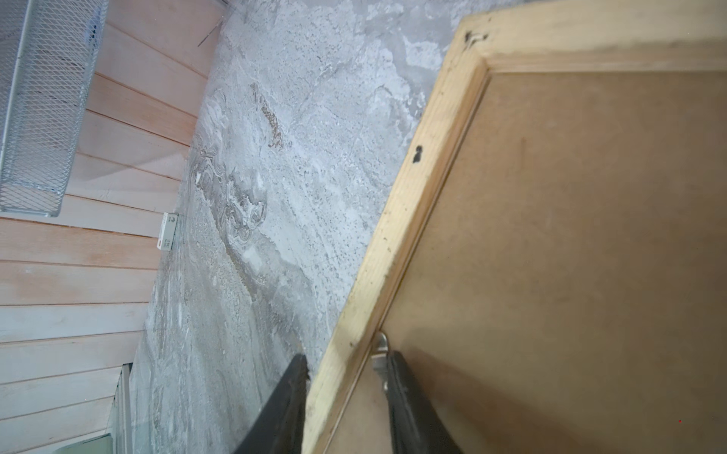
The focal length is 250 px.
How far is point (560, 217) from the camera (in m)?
0.072
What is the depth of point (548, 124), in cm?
7.8
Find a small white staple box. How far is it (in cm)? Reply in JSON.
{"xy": [167, 229], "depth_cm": 40.9}
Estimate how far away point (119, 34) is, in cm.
40.0
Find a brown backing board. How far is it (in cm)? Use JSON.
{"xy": [556, 320], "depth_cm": 7.0}
